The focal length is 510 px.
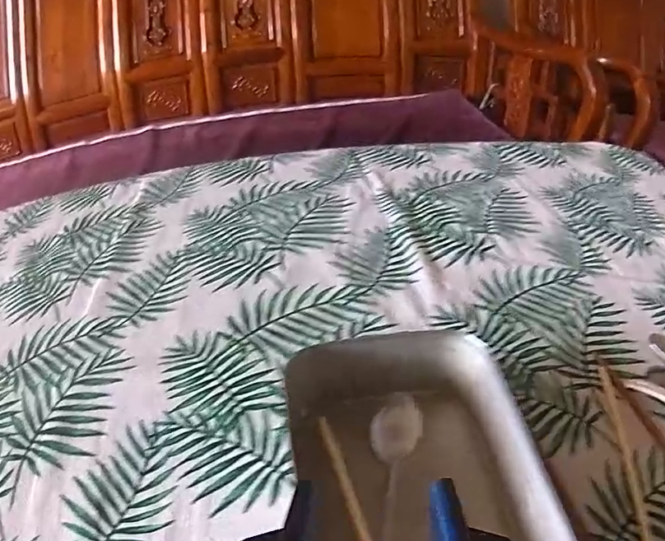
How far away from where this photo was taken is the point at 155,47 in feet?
3.706

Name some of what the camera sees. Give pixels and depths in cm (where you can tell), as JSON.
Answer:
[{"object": "clear plastic spoon", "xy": [393, 443]}, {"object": "metal tray", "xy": [506, 403], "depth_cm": 25.7}, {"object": "leaf-print tablecloth", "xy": [48, 343], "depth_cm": 38.3}, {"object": "purple cushion", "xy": [294, 124], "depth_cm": 108.2}]

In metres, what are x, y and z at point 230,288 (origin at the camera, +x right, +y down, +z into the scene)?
(-0.088, 0.014, 0.430)

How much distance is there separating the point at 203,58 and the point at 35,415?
1.051m

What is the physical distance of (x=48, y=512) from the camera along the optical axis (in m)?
0.255

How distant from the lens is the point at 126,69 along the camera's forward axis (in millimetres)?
1134

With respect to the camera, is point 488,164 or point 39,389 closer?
point 39,389

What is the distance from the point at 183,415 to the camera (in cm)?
32.0

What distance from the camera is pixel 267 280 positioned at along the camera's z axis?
0.438m

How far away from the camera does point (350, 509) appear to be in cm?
25.7

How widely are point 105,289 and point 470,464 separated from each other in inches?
13.80

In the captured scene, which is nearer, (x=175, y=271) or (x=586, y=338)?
(x=586, y=338)

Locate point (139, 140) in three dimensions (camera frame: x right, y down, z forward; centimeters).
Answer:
(-43.9, -31.0, 107.9)

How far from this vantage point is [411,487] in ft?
0.875

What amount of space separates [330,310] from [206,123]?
2.852 feet

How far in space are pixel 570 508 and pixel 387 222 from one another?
0.332 metres

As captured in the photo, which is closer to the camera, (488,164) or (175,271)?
(175,271)

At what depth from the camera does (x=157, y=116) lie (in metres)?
1.203
